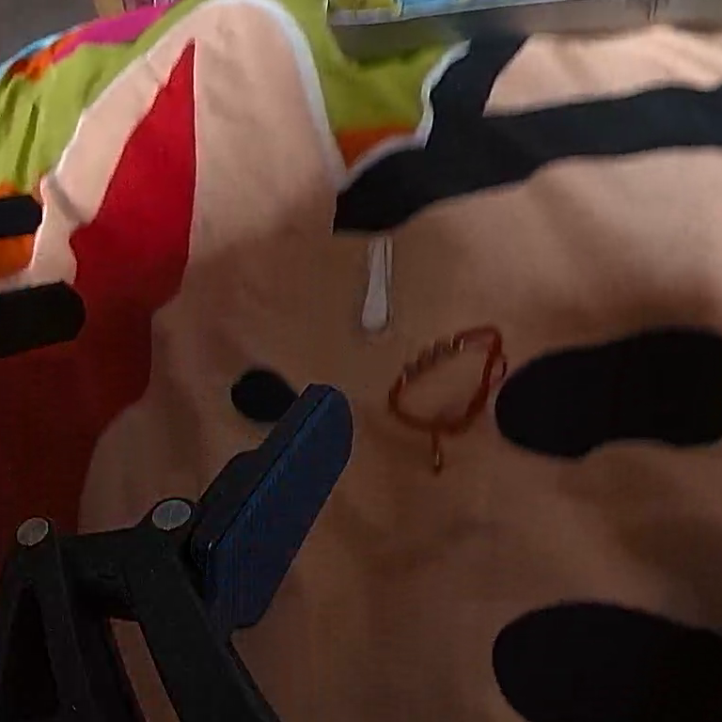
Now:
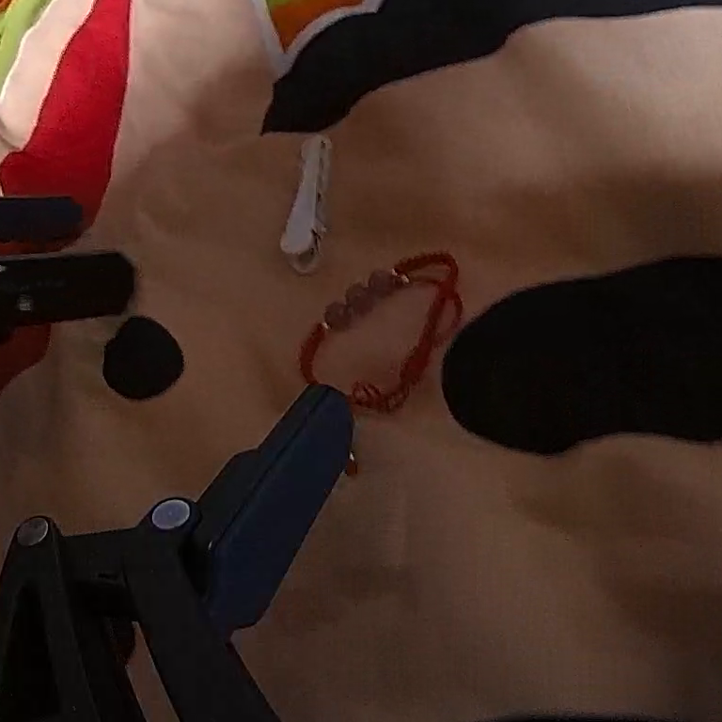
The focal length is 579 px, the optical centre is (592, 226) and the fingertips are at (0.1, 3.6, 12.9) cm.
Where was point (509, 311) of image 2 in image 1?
[539, 367]
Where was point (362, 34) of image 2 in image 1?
[415, 165]
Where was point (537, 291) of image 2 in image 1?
[559, 353]
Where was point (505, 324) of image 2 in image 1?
[535, 375]
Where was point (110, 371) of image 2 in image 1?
[238, 405]
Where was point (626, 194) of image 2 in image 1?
[620, 284]
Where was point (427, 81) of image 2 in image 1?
[469, 201]
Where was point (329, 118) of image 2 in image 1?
[389, 226]
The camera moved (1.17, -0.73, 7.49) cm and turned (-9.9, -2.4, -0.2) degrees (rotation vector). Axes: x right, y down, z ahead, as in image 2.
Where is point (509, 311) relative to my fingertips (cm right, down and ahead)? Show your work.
Same point in image 1: (539, 367)
Lens distortion: small
Corrected for the turn = (539, 367) rotated by (9.9, 2.4, 0.2) degrees = (564, 264)
Parallax in x = 564 - 509 = 55 px
Pixels from centre = 564 - 592 = -28 px
Depth = (focal length * move right - pixels from centre * move ahead) / parallax = (579 * 1.17 - (-28) * 7.49) / 55 = (677.43 - (-209.72)) / 55 = 887.15 / 55 = 16.1 cm
Right of the camera = (x - centre x) * depth / focal length = (509 - 592) * 16.1 / 579 = -2.3 cm
Down from the camera = (y - centre y) * depth / focal length = (311 - 226) * 16.1 / 579 = 2.4 cm
From the fingertips = (right, down, depth) - fingertips = (-2.3, 2.4, 16.1) - (0.1, 3.6, 12.9) = (-2.4, -1.2, 3.2) cm
Is that point where the fingertips would close? no
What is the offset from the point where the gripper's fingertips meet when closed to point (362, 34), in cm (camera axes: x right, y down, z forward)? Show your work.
Same point in image 1: (415, 165)
Lens distortion: too large to triangulate
Depth by eye ~ 20.6 cm
Right of the camera ~ -9.1 cm
Down from the camera ~ -7.5 cm
From the fingertips = (right, down, depth) - fingertips = (-9.1, -7.5, 20.6) - (0.1, 3.6, 12.9) = (-9.2, -11.1, 7.7) cm
Is that point where the fingertips would close? no
